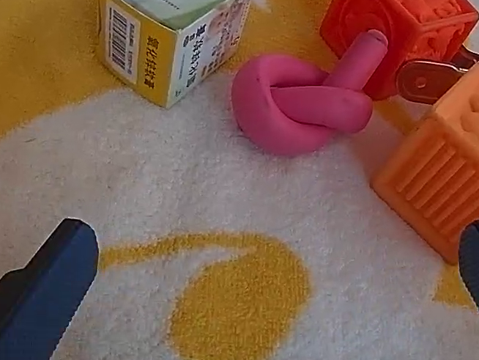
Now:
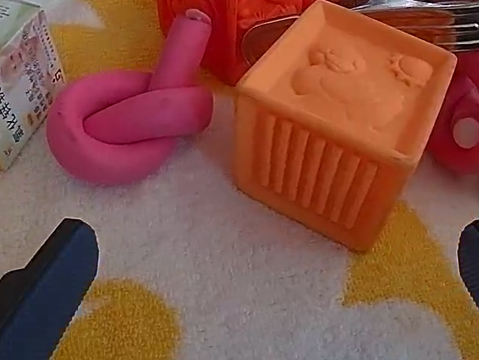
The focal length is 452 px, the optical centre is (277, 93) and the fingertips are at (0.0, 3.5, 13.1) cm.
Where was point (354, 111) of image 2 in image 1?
out of view
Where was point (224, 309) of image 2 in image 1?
[347, 281]
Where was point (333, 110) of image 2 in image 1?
out of view
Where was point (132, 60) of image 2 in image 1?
[293, 49]
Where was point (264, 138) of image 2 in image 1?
[424, 155]
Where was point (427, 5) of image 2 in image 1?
out of view
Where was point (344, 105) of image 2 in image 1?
out of view
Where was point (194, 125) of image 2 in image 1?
[356, 126]
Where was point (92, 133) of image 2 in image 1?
[278, 105]
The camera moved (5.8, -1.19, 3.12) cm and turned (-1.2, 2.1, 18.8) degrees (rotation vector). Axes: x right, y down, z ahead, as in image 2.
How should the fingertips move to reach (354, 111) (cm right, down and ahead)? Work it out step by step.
Same point in image 1: out of view, so can't triangulate
Estimated depth ~ 12.4 cm
Right of the camera = (x - centre x) * depth / focal length = (354 - 277) * 12.4 / 452 = 2.1 cm
Down from the camera = (y - centre y) * depth / focal length = (111 - 93) * 12.4 / 452 = 0.5 cm
Offset = (right, down, depth) - fingertips = (2.1, 0.5, 12.4) - (0.0, 3.5, 13.1) = (2.1, -3.0, -0.7) cm
Would the fingertips close on that exact spot? no
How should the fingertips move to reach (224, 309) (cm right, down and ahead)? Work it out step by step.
Same point in image 1: (347, 281)
Lens distortion: too large to triangulate
Estimated depth ~ 12.8 cm
Right of the camera ~ -1.6 cm
Down from the camera ~ 6.7 cm
Offset = (right, down, depth) - fingertips = (-1.6, 6.7, 12.8) - (0.0, 3.5, 13.1) = (-1.6, 3.2, -0.3) cm
Would the fingertips close on that exact spot? no
